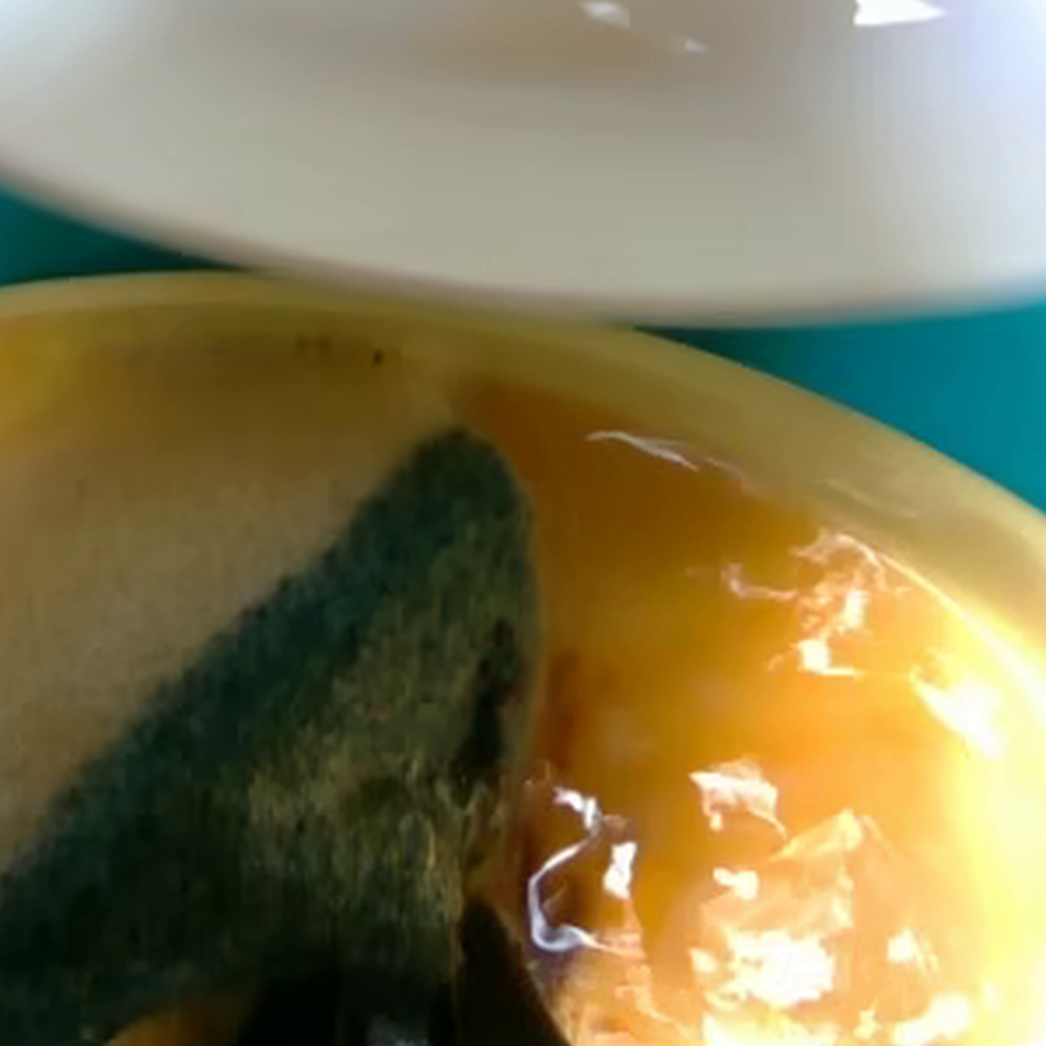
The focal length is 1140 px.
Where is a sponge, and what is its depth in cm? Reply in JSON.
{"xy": [106, 788], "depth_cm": 8.7}
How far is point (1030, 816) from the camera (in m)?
0.103
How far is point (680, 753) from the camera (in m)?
0.100
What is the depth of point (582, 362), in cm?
9.2
